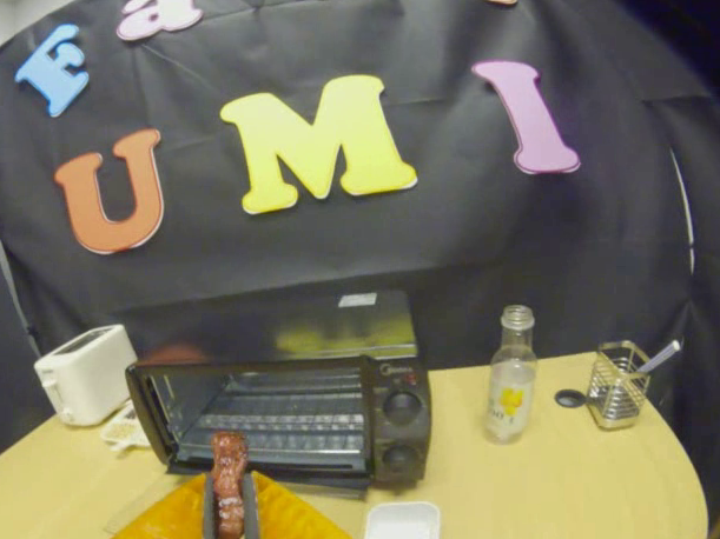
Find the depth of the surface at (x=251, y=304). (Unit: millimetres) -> 784 millimetres
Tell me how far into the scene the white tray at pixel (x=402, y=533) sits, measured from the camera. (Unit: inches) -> 10.8 inches
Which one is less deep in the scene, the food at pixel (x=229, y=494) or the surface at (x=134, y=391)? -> The food at pixel (x=229, y=494)
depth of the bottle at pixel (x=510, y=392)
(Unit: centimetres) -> 42.9 centimetres
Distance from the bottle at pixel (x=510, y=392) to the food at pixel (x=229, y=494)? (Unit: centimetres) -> 41.3 centimetres
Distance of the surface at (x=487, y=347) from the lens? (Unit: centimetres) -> 77.7 centimetres
